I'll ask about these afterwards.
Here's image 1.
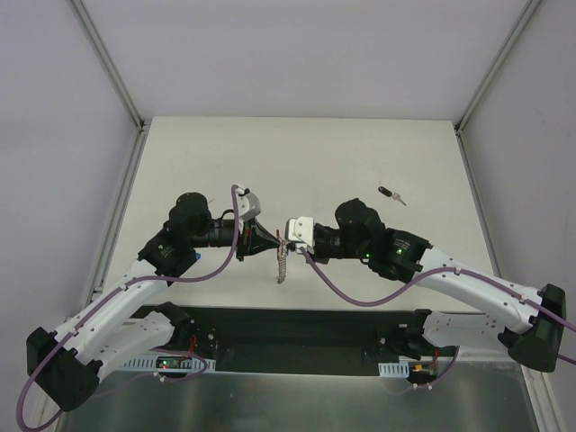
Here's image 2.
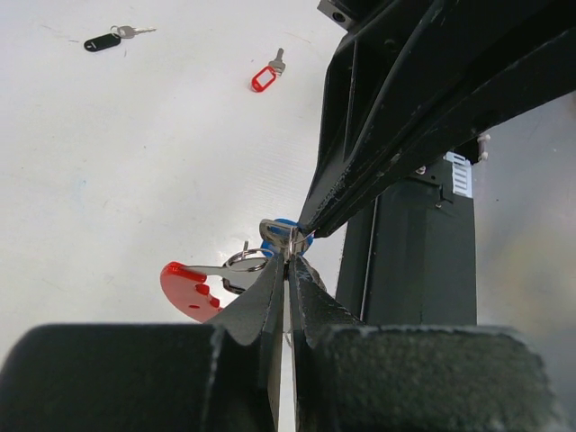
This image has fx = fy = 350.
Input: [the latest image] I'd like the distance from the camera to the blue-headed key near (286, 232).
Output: 155 mm
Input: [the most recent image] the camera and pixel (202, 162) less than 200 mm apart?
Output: No
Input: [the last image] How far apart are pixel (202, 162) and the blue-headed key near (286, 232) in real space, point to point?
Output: 298 mm
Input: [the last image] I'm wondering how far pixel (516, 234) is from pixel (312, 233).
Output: 419 mm
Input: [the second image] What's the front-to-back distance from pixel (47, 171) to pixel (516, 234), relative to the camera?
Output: 78 mm
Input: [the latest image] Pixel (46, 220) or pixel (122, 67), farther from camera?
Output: Pixel (122, 67)
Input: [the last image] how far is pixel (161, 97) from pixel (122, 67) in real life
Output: 73 mm
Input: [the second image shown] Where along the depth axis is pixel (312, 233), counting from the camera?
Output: 157 mm
